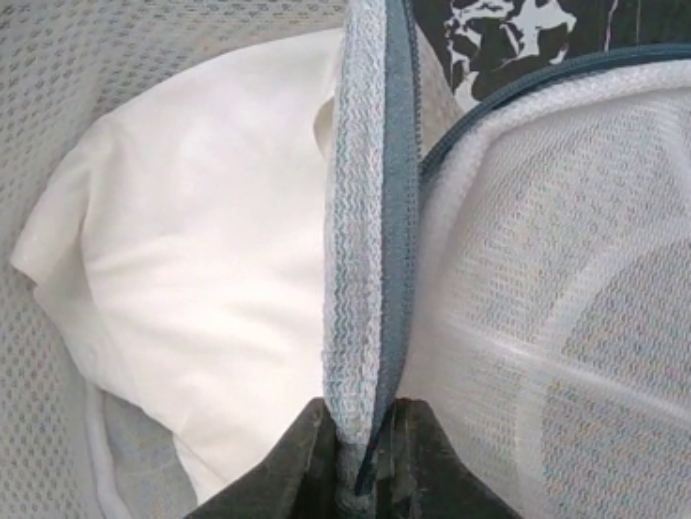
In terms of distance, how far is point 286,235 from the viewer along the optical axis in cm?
20.1

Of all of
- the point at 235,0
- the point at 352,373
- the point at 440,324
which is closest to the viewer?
the point at 352,373

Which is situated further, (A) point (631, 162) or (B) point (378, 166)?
(A) point (631, 162)

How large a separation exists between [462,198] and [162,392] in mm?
98

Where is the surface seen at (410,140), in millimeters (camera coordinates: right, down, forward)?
(11, -20, 139)

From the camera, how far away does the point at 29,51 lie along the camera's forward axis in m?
0.194

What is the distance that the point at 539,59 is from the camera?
0.248 meters

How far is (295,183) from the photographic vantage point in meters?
0.203

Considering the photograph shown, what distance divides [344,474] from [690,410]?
2.93 inches

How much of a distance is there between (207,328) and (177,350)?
0.011 metres

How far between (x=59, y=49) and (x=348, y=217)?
4.04 inches

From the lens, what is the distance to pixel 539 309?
154mm

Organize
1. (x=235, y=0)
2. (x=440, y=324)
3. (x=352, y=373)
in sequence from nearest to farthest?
(x=352, y=373)
(x=440, y=324)
(x=235, y=0)

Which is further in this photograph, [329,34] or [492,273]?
[329,34]

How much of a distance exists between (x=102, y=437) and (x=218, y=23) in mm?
114

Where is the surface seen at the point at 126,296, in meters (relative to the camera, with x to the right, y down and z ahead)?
(-0.056, 0.010, 0.215)

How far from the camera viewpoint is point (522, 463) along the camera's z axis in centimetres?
14.9

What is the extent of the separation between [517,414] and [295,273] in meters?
0.069

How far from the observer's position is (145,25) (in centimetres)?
19.9

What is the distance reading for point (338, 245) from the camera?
13.1cm

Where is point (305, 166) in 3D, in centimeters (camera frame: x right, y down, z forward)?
(-0.9, -2.2, 20.2)

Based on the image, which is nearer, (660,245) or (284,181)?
(660,245)

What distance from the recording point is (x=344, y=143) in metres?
0.135
